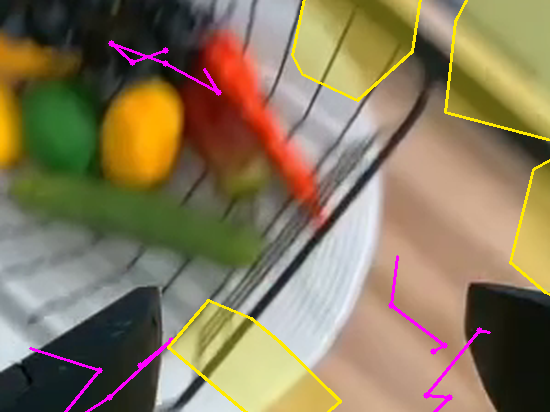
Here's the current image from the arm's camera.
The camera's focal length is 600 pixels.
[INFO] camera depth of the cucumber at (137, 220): 37cm.
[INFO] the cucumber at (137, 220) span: 16cm.
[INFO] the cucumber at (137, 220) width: 3cm.
